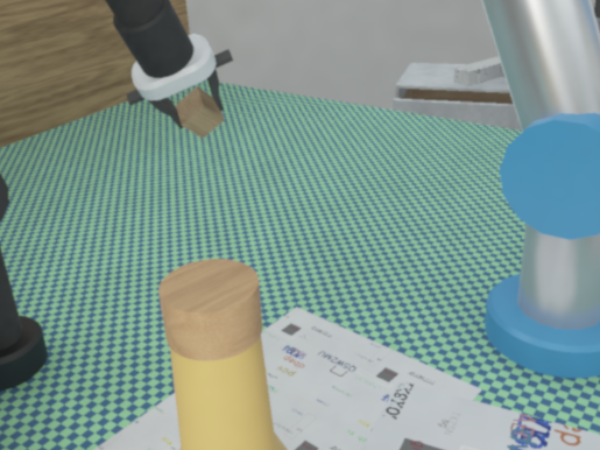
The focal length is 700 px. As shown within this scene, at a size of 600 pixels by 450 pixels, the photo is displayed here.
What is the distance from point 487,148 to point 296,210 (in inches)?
13.93

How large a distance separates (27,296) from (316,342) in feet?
1.093

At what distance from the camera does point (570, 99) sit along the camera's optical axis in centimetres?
53.7

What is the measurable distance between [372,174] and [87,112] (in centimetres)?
61.6

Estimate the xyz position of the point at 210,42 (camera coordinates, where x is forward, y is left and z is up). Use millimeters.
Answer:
(2595, 334, 679)

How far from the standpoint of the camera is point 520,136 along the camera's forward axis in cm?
55.2

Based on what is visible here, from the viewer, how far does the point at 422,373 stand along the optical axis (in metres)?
0.630

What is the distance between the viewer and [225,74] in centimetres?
267.2

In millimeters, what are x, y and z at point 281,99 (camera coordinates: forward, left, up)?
(1373, 37, 246)

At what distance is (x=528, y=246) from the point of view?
0.619 metres

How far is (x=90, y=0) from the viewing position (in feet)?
4.208

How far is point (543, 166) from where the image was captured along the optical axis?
551mm

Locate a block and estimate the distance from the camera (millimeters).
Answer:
(199, 112), 756 millimeters

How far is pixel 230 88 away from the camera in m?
1.462

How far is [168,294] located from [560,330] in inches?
19.59
